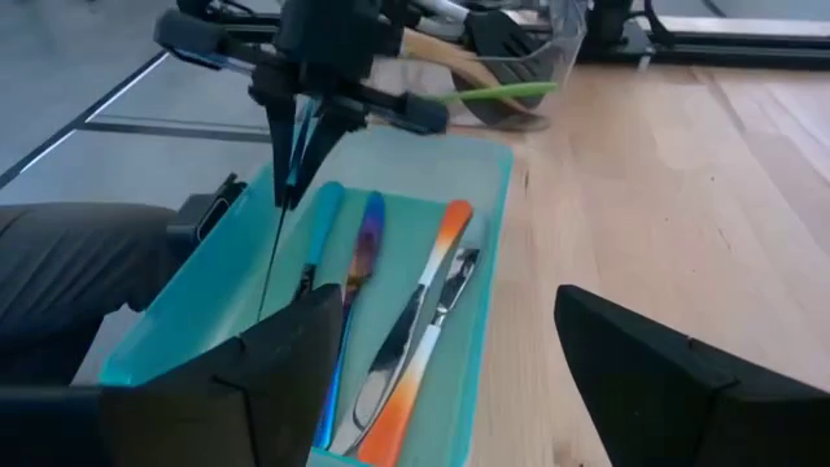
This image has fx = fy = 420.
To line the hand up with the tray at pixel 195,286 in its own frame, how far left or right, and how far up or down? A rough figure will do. left: 0.16 m, down: 0.08 m
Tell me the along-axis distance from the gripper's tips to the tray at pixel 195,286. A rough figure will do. 0.16 m
